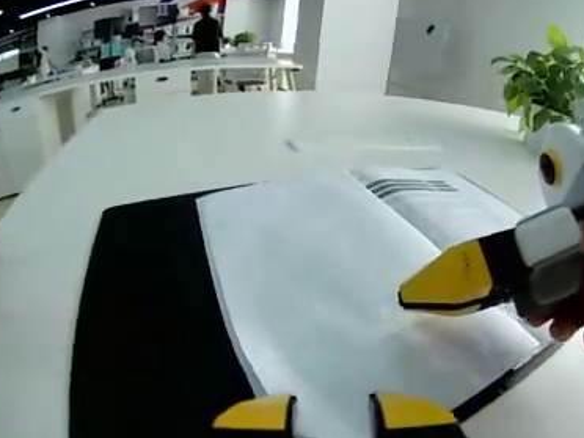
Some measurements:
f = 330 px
What's the camera depth reading for pixel (330, 74)?
(a) 4.581 metres
(b) 2.733 metres
(b)

Can you tell how far the small green plant located at (551, 87) is from the camera?
(a) 0.288 metres
(b) 0.603 metres
(c) 1.264 metres
(d) 2.651 metres
(b)

From where this photo was taken, how far away is pixel (98, 66)?
(a) 1.847 metres
(b) 4.370 metres
(c) 2.841 metres
(d) 1.201 metres
(b)

Checking: how far is pixel (236, 264) from my camera right now?
(a) 0.257 metres
(b) 0.541 metres
(c) 0.122 metres
(d) 0.058 metres
(a)

